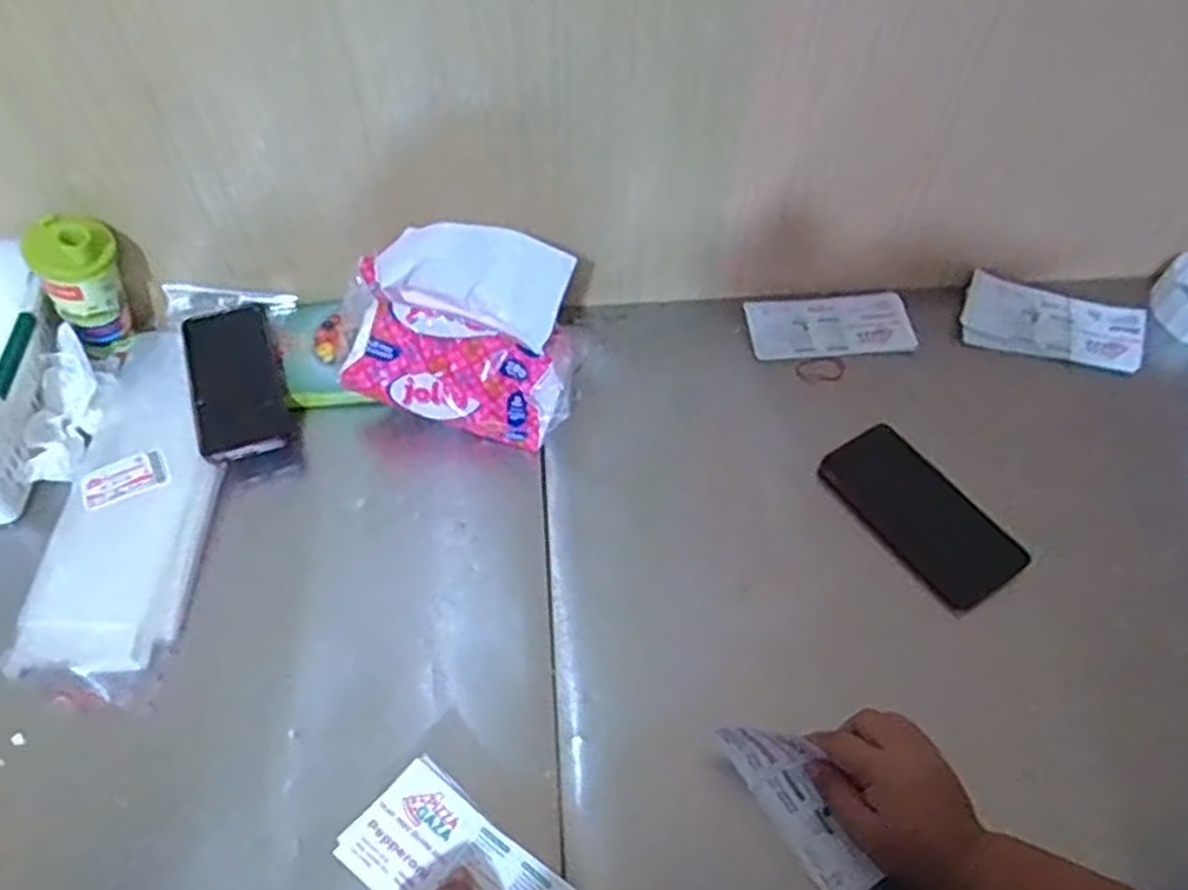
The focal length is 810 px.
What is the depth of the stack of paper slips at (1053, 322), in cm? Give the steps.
Edge pixels: (962, 304), (1143, 348)
Physical size ≈ 17.5 cm
Size in the image = sqrt((1143 - 962)^2 + (348 - 304)^2) = 186 px
Depth = focal length * physical size / size in the image = 810 * 17.5 / 186 = 76.2 cm
